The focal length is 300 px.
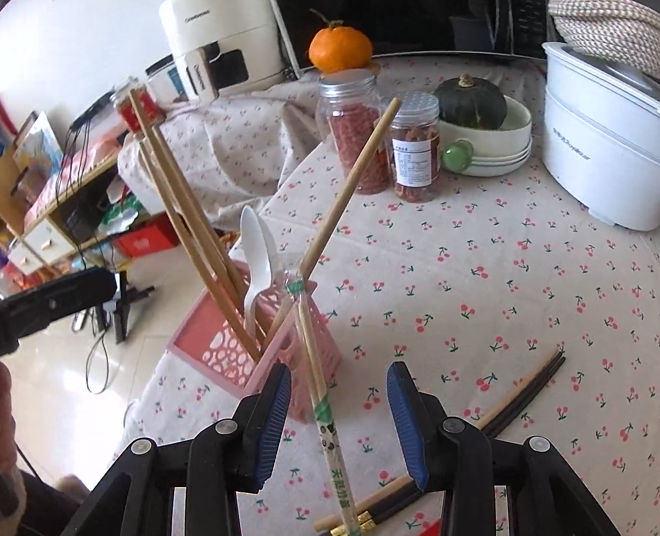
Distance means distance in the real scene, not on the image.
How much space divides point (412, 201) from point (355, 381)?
21.2 cm

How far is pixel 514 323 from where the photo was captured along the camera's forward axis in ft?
0.708

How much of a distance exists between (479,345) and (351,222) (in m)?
0.192

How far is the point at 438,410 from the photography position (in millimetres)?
83

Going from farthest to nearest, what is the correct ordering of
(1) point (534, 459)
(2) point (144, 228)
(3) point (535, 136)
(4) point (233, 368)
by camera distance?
(2) point (144, 228)
(3) point (535, 136)
(4) point (233, 368)
(1) point (534, 459)

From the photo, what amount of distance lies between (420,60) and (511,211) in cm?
33.7

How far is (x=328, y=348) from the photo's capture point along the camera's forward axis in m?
0.211

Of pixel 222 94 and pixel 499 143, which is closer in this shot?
pixel 499 143

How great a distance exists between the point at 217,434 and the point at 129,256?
1201 mm

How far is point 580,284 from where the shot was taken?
214mm

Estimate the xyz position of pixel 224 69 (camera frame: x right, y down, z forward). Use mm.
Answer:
(-207, -393, 457)

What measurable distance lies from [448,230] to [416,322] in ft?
0.373

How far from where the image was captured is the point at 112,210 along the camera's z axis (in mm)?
755

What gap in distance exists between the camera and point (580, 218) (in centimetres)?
25.9

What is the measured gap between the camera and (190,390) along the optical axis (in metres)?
0.251

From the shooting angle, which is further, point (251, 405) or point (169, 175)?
point (169, 175)

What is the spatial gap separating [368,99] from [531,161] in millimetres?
254

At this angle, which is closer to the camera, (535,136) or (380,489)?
(380,489)

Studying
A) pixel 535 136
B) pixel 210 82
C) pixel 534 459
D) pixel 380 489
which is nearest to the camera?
pixel 534 459

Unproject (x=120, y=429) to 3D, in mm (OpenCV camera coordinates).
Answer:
(-599, 431, 582)

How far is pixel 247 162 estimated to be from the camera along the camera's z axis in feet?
1.906

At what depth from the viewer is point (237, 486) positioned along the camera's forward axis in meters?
0.059

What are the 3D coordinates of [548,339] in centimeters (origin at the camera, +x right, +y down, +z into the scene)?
(18.7, 5.6, 19.7)
